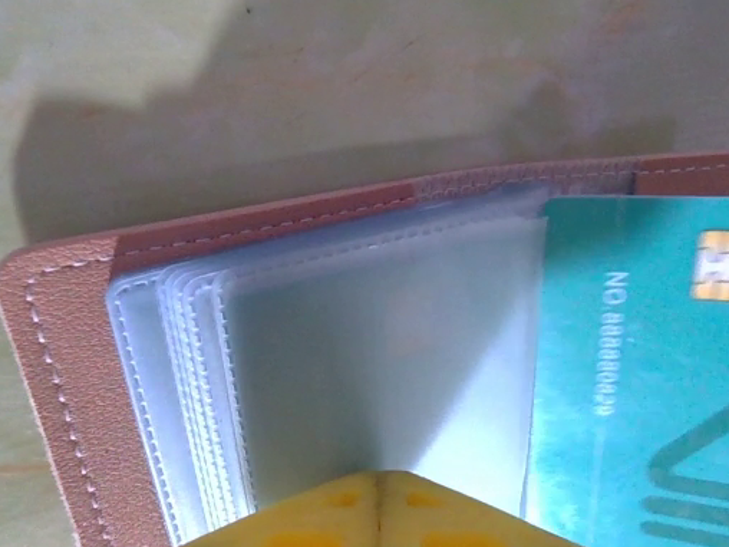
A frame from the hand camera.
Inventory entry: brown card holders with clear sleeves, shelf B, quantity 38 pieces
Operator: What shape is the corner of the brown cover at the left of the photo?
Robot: Rounded
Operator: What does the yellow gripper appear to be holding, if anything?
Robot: It doesn't appear to be holding anything, though its tips are in front of the clear sleeves.
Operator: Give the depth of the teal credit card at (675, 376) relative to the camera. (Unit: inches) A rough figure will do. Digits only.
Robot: 3
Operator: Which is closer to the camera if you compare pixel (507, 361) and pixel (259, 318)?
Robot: pixel (259, 318)
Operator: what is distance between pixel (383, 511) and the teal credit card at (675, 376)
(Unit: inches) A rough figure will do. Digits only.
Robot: 2
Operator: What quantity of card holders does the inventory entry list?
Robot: 38 pieces
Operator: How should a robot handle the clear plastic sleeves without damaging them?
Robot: Grip them gently and avoid pulling hard on the stitched edges.
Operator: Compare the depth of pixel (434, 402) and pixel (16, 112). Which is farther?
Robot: pixel (434, 402)
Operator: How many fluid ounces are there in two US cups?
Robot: Two US cups hold 16 US fluid ounces.
